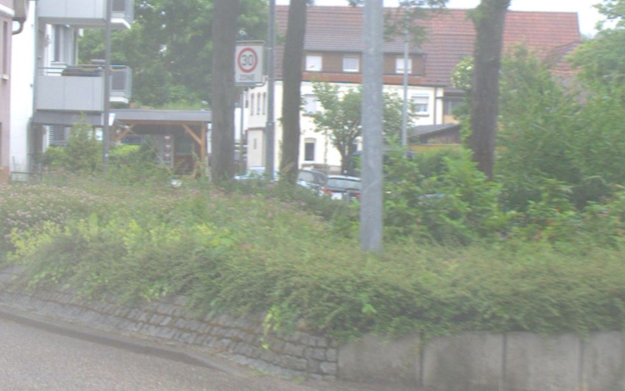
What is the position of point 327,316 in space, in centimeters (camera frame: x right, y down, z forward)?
(9, 76, 1394)

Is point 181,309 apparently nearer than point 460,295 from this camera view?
No

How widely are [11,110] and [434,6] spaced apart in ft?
83.9

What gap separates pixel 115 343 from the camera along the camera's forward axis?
1572 cm

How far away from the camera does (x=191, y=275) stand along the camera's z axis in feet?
51.3

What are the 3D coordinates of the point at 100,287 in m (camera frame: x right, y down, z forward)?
(-1.62, 0.70, 16.88)

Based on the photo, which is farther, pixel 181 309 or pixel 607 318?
pixel 181 309

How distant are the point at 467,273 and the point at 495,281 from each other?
1.27 feet

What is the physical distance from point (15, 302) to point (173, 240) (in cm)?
196

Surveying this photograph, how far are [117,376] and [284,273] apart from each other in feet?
4.16

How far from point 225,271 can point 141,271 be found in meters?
1.39

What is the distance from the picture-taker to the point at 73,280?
58.1 ft

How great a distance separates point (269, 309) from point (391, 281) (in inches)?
55.6

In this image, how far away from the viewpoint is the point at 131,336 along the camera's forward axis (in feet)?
51.4

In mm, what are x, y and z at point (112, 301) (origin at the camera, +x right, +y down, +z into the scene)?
(-1497, 791, 16579)

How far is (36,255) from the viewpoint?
61.7ft

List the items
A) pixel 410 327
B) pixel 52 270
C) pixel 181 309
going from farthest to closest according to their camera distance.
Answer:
pixel 52 270 > pixel 181 309 > pixel 410 327

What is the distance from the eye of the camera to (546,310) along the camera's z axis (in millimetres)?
13523

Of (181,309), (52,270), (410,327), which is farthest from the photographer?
(52,270)

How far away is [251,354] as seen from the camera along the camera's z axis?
47.7 feet

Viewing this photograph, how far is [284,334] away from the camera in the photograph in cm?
1432

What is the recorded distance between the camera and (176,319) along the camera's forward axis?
614 inches

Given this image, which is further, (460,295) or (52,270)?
(52,270)
